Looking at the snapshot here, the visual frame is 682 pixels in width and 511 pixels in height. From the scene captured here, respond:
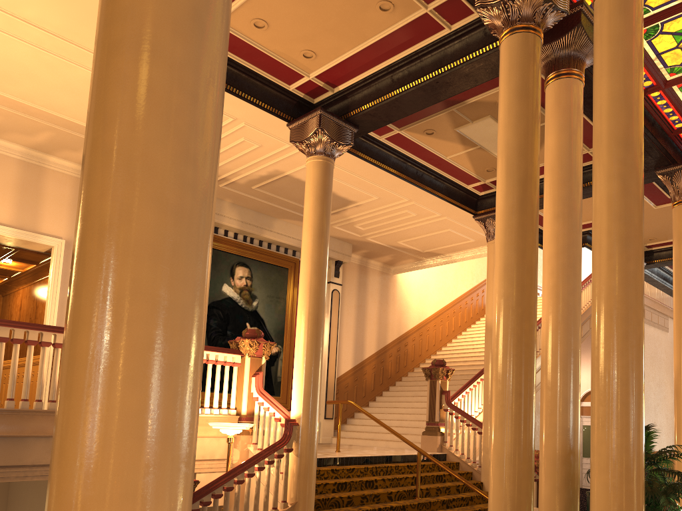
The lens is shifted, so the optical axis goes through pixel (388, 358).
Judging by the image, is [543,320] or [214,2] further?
[543,320]

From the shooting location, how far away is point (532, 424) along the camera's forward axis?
4497mm

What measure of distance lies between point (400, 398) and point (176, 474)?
13.3 metres

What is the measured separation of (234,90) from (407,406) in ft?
29.0

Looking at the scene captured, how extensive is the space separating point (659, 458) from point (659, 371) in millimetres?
17969

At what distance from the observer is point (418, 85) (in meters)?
6.61

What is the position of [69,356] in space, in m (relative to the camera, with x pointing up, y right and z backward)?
(0.00, -0.78, -1.43)

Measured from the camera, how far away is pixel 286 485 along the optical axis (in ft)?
22.4

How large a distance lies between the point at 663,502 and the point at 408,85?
5.18 meters

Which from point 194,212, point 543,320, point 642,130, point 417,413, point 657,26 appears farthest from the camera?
point 417,413

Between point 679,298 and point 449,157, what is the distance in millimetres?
4006

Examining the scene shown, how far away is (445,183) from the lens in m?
9.85

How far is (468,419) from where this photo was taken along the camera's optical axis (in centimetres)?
1055

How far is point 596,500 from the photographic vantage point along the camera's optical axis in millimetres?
3950

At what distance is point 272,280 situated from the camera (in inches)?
499

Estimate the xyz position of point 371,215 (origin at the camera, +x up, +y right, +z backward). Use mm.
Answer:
(2945, -343, -11942)

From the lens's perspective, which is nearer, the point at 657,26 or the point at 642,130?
the point at 642,130

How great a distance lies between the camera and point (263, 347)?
795 cm

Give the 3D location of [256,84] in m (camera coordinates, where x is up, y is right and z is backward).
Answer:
(3.34, -1.64, -7.06)

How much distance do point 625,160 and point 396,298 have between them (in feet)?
39.7

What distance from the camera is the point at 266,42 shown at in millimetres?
6386

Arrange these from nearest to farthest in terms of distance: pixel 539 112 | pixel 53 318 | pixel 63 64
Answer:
pixel 539 112 < pixel 63 64 < pixel 53 318

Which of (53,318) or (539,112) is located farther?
(53,318)
